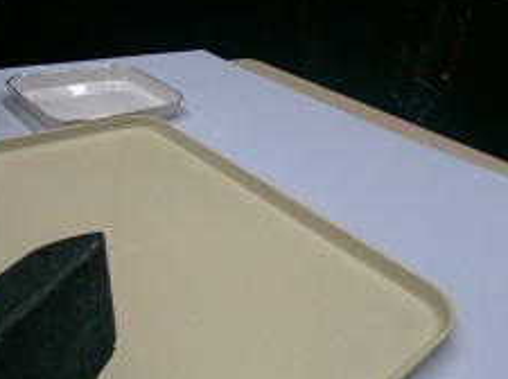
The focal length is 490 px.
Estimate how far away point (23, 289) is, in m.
0.067
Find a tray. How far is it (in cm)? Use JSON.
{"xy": [98, 91], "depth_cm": 58.3}
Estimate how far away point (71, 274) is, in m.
0.074
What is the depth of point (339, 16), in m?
1.588
